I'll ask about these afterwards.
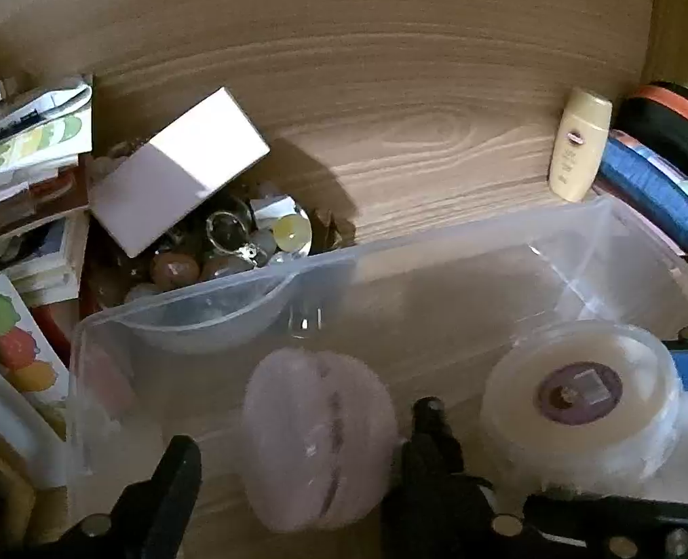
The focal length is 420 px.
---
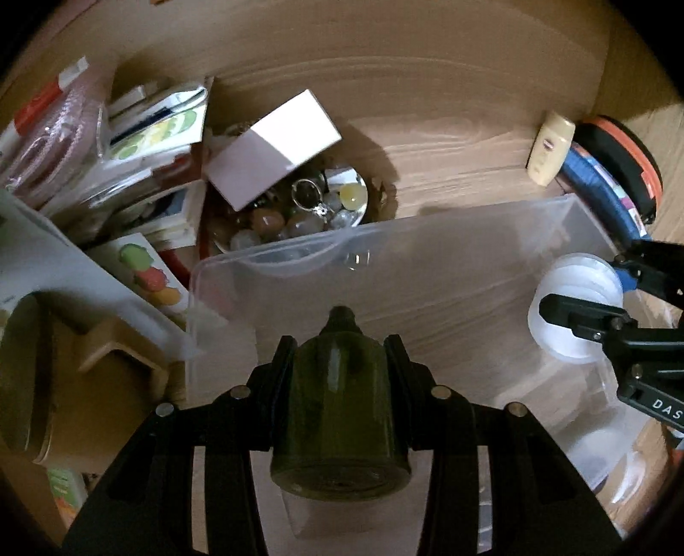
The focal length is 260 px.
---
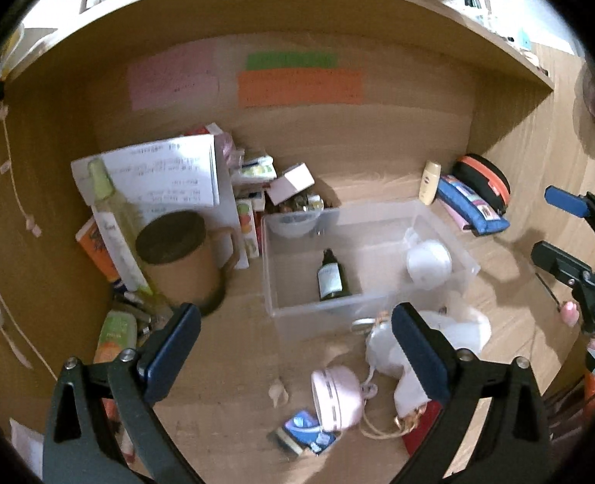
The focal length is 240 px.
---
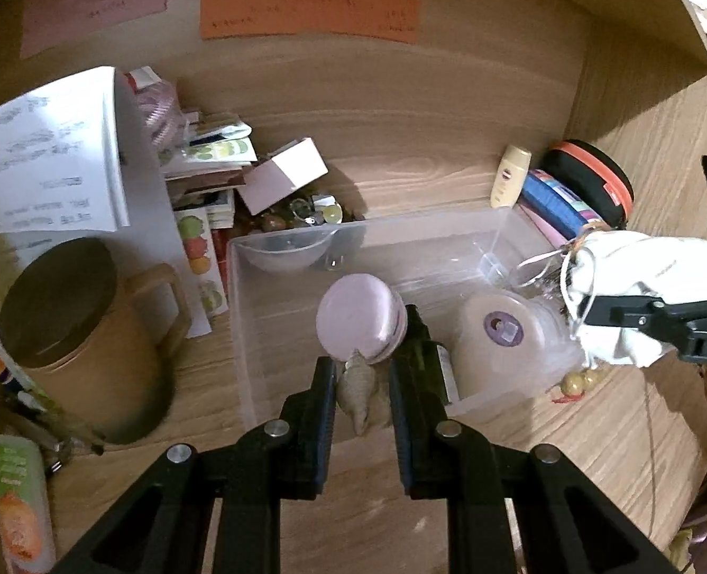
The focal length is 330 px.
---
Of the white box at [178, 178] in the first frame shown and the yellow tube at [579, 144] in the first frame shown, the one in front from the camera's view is the white box.
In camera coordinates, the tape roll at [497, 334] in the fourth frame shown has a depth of 18.9cm.
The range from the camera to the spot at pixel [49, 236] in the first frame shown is 11.8cm.
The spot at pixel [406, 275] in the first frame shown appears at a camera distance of 17.1cm.
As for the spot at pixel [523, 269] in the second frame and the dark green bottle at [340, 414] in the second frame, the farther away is the spot at pixel [523, 269] in the second frame.
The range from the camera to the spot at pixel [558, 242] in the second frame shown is 16.0cm.
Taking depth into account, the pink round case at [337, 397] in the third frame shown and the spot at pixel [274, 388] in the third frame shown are 7.9cm apart.
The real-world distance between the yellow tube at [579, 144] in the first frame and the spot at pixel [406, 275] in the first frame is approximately 24.9cm.
